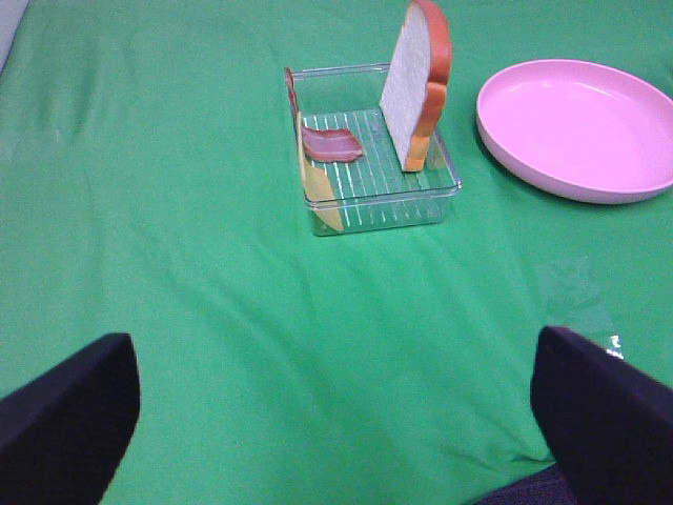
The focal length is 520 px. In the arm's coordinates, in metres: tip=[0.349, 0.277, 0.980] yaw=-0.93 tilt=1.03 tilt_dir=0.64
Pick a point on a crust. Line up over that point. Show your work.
Crust: at (437, 25)
Going straight down, the gripper lands: below the picture
Error right in the picture ≈ 0.090 m
Error up in the picture ≈ 0.352 m
Picture right, in the arm's axes = (cos(yaw), sin(yaw)) = (cos(-0.93), sin(-0.93)) = (0.598, -0.802)
Picture up, in the arm's axes = (-sin(yaw), cos(yaw)) = (0.802, 0.598)
Move = error right · picture right + error up · picture up = 0.090 · (0.598, -0.802) + 0.352 · (0.802, 0.598) = (0.336, 0.138) m
Target = tip + move = (0.349, 0.277) + (0.336, 0.138) = (0.685, 0.415) m
Distance to move = √(0.336² + 0.138²) = 0.363 m
Lined up before the move (within 0.02 m)? 0.363 ≥ 0.02, so no
